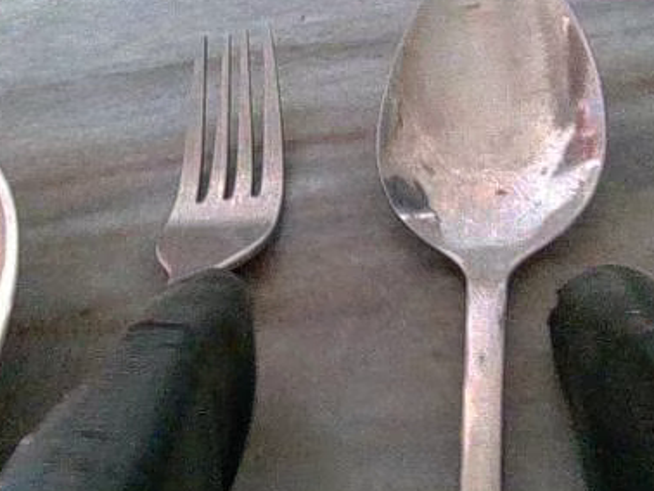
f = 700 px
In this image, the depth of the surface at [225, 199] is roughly 0.130 m.
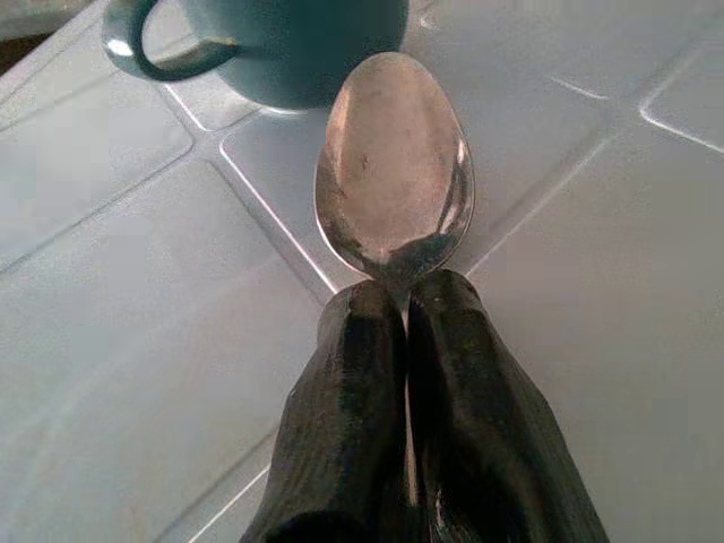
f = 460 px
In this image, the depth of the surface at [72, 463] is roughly 0.099 m.
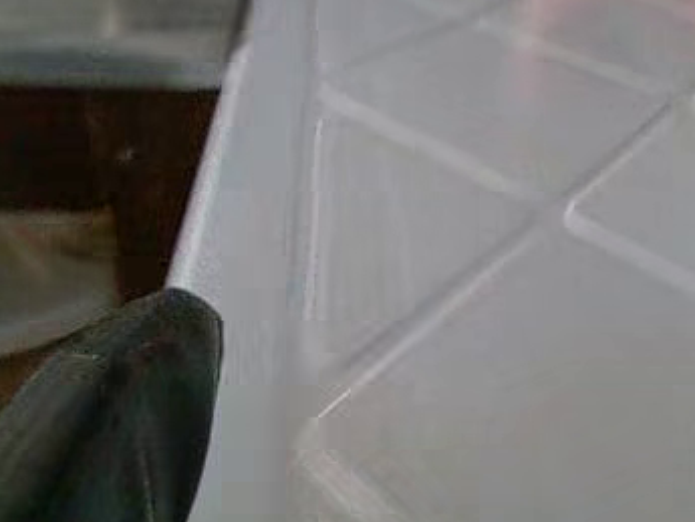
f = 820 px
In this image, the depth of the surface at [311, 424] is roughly 0.152 m.
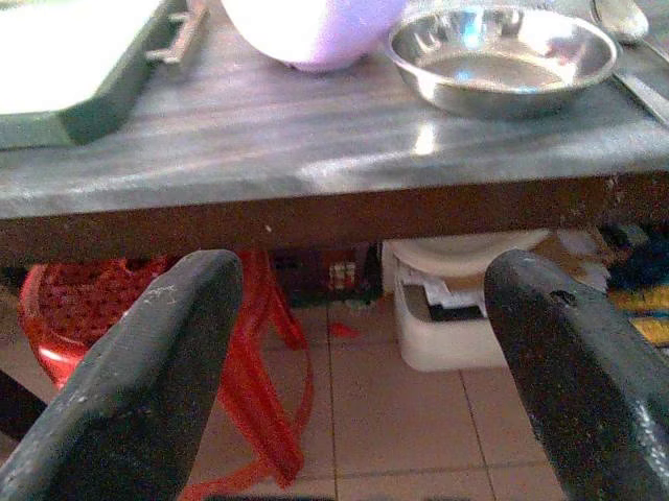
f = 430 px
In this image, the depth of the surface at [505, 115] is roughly 0.245 m.
